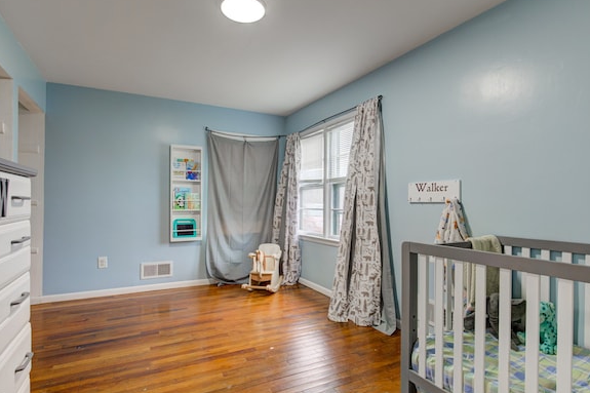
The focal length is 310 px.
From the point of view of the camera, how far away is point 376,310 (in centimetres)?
264

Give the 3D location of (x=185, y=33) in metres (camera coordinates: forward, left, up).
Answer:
(2.29, 0.80, 1.19)

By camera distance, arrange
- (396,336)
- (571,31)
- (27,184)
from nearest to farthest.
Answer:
(27,184) < (571,31) < (396,336)

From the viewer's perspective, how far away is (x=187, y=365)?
199cm

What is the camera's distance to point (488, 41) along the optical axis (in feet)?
6.63

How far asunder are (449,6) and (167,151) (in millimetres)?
3148

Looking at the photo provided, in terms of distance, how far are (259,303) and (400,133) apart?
7.15ft

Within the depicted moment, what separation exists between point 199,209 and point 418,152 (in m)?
2.66

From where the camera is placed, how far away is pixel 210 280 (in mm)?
3974

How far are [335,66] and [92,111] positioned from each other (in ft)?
8.72

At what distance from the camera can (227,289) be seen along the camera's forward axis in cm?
375

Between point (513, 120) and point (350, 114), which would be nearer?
point (513, 120)

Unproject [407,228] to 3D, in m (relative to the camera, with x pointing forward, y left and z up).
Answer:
(2.56, -0.92, -0.26)

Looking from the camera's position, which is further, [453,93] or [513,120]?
[453,93]

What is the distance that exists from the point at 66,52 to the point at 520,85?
11.0 ft

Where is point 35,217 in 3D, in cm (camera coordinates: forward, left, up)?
(315, 265, -21)

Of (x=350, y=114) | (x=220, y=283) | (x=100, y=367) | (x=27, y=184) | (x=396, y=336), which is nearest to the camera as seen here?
(x=27, y=184)

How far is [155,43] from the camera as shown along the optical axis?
96.1 inches

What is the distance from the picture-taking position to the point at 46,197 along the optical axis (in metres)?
3.22

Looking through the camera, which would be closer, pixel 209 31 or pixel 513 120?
pixel 513 120

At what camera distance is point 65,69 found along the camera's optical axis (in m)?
2.92

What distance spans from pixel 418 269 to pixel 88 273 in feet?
11.2

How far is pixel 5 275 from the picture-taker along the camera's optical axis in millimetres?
1037
